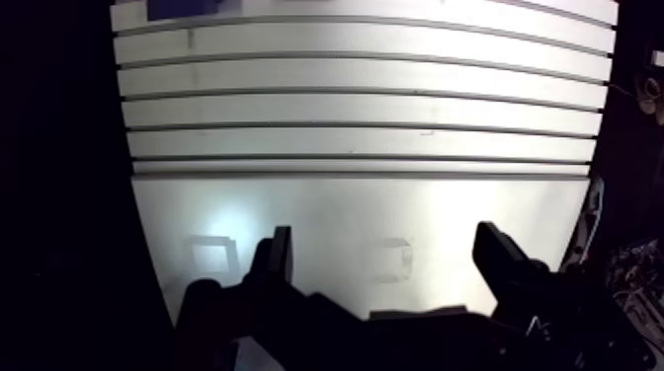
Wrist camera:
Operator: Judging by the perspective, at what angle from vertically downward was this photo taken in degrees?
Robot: 25 deg
